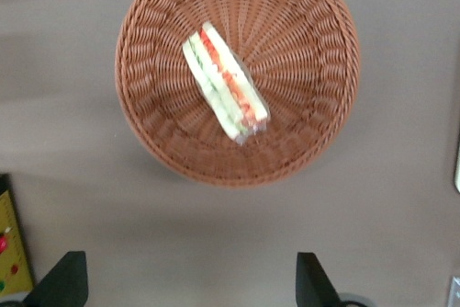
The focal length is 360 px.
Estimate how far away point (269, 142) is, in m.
0.495
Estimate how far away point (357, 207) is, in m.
0.547
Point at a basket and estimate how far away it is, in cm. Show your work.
Position in the image: (276, 9)
Endpoints: (116, 63), (358, 63)
Span in the image = 358 − 116 = 242 px
Real span ≈ 28.9 cm
Depth = focal length × real span ÷ span in the image = 360 × 28.9 ÷ 242 = 43.0 cm
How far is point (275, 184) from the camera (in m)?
0.536
